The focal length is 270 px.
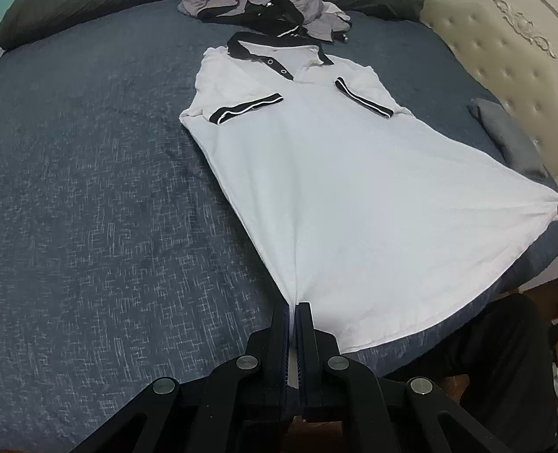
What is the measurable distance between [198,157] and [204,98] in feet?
0.461

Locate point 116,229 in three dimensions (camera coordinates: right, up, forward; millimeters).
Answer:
(-216, -3, 312)

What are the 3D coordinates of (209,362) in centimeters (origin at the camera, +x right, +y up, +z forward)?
(-8.0, -15.3, 27.1)

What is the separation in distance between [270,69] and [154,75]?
0.812ft

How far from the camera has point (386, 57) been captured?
729 mm

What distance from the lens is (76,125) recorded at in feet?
1.198

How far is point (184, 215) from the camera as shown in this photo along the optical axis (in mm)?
344

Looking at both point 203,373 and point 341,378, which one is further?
point 203,373

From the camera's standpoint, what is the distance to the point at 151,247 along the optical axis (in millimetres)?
315

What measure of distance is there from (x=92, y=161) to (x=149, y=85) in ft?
0.663

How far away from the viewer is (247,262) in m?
0.337

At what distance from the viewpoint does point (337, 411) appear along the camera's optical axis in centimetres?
7.0

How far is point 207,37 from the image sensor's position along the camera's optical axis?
1.799ft

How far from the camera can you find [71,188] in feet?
1.043

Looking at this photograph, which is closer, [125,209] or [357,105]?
[125,209]

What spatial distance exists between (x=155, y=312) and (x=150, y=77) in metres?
0.458

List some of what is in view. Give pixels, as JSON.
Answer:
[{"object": "white polo shirt", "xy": [333, 184]}, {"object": "padded headboard", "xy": [507, 53]}]
